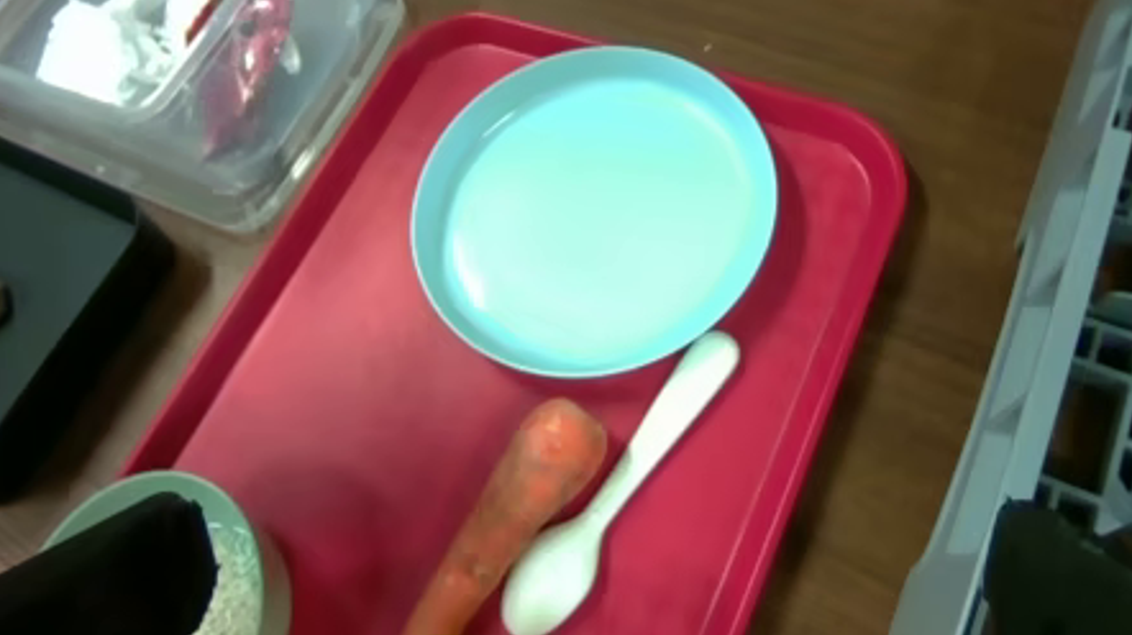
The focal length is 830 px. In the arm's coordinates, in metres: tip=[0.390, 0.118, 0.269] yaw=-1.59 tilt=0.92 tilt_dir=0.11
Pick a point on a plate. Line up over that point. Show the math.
Plate: at (598, 180)
Going straight down, the gripper lands at: (708, 626)
Gap right in the image ≈ -0.045 m
Gap up in the image ≈ 0.212 m
Image right, in the arm's axes = (cos(yaw), sin(yaw)) = (cos(-1.59), sin(-1.59)) = (-0.019, -1.000)
Image up, in the arm's axes = (-sin(yaw), cos(yaw)) = (1.000, -0.019)
Move = gap right * image right + gap up * image up = -0.045 * (-0.019, -1.000) + 0.212 * (1.000, -0.019) = (0.213, 0.041) m
Goal = tip + move = (0.390, 0.118) + (0.213, 0.041) = (0.603, 0.159) m
Length of the move = sqrt(0.213^2 + 0.041^2) = 0.217 m
Lined up before the move (within 0.02 m)? 0.217 >= 0.02, so no
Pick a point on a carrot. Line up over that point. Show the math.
Carrot: at (554, 457)
Going straight down, the gripper lands at: (708, 626)
Gap right in the image ≈ -0.058 m
Gap up in the image ≈ 0.063 m
Image right, in the arm's axes = (cos(yaw), sin(yaw)) = (cos(-1.59), sin(-1.59)) = (-0.019, -1.000)
Image up, in the arm's axes = (-sin(yaw), cos(yaw)) = (1.000, -0.019)
Move = gap right * image right + gap up * image up = -0.058 * (-0.019, -1.000) + 0.063 * (1.000, -0.019) = (0.064, 0.057) m
Goal = tip + move = (0.390, 0.118) + (0.064, 0.057) = (0.454, 0.175) m
Length of the move = sqrt(0.064^2 + 0.057^2) = 0.086 m
Lined up before the move (within 0.02 m)? 0.086 >= 0.02, so no
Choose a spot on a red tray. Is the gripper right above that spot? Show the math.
Red tray: at (341, 413)
Going straight down, the gripper lands at: (708, 626)
Gap right in the image ≈ -0.175 m
Gap up in the image ≈ 0.097 m
Image right, in the arm's axes = (cos(yaw), sin(yaw)) = (cos(-1.59), sin(-1.59)) = (-0.019, -1.000)
Image up, in the arm's axes = (-sin(yaw), cos(yaw)) = (1.000, -0.019)
Move = gap right * image right + gap up * image up = -0.175 * (-0.019, -1.000) + 0.097 * (1.000, -0.019) = (0.100, 0.173) m
Goal = tip + move = (0.390, 0.118) + (0.100, 0.173) = (0.490, 0.291) m
Length of the move = sqrt(0.100^2 + 0.173^2) = 0.200 m
Lined up (within 0.02 m)? 0.200 >= 0.02, so no
